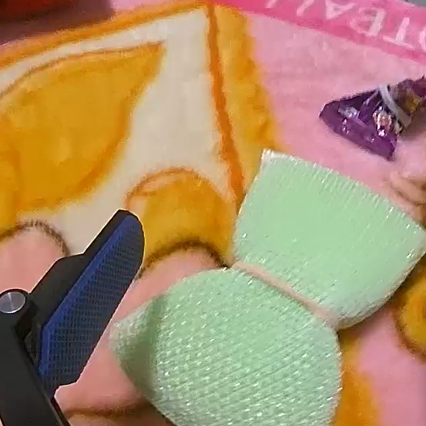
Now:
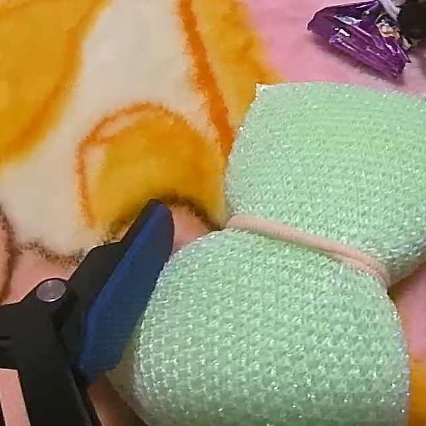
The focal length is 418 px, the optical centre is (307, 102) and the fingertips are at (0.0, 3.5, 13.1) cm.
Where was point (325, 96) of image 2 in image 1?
[317, 170]
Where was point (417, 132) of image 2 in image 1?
[381, 214]
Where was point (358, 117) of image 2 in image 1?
[340, 192]
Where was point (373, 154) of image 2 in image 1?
[346, 225]
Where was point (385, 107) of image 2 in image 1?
[359, 191]
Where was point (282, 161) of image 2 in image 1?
[275, 224]
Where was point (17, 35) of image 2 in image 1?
[77, 99]
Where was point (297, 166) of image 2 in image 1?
[285, 227]
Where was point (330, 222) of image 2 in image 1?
[304, 273]
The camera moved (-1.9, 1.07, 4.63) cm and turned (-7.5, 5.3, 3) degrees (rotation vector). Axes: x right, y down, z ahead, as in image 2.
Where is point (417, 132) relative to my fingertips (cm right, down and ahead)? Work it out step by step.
In image 1: (381, 214)
Lens distortion: small
Corrected for the turn = (381, 214) rotated by (7.5, -5.3, -3) degrees = (344, 153)
Shift in x = 344 − 417 = -73 px
Pixels from centre = 344 − 307 = 37 px
Depth = (focal length × move right − pixels from centre × move ahead) / shift = (418 × (-1.9) − 37 × 4.63) / (-73) = (-794.2 − 171.31) / (-73) = -965.51 / (-73) = 13.2 cm
Right of the camera = (x − centre x) × depth / focal length = (417 − 307) × 13.2 / 418 = 3.5 cm
Down from the camera = (y − centre y) × depth / focal length = (132 − 102) × 13.2 / 418 = 0.9 cm
Offset = (right, down, depth) − fingertips = (3.5, 0.9, 13.2) − (0.0, 3.5, 13.1) = (3.5, -2.6, 0.1) cm
Between the fingers? no
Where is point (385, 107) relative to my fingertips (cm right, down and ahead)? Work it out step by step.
In image 1: (359, 191)
Lens distortion: small
Corrected for the turn = (359, 191) rotated by (7.5, -5.3, -3) degrees = (322, 133)
Shift in x = 322 − 385 = -63 px
Pixels from centre = 322 − 307 = 15 px
Depth = (focal length × move right − pixels from centre × move ahead) / shift = (418 × (-1.9) − 15 × 4.63) / (-63) = (-794.2 − 69.45) / (-63) = -863.65 / (-63) = 13.7 cm
Right of the camera = (x − centre x) × depth / focal length = (385 − 307) × 13.7 / 418 = 2.6 cm
Down from the camera = (y − centre y) × depth / focal length = (107 − 102) × 13.7 / 418 = 0.2 cm
Offset = (right, down, depth) − fingertips = (2.6, 0.2, 13.7) − (0.0, 3.5, 13.1) = (2.6, -3.3, 0.6) cm
Between the fingers? no
